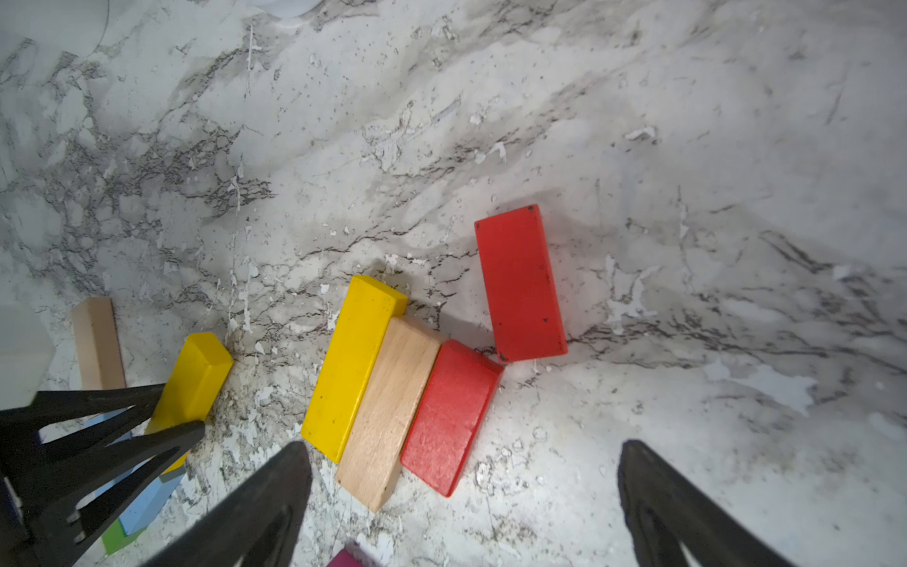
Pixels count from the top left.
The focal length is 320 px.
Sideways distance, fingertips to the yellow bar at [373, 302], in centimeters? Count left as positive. 4.4
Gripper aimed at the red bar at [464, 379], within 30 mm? Yep.
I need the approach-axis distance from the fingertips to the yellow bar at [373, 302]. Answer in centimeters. 8.0
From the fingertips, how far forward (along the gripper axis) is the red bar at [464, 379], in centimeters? 5.0
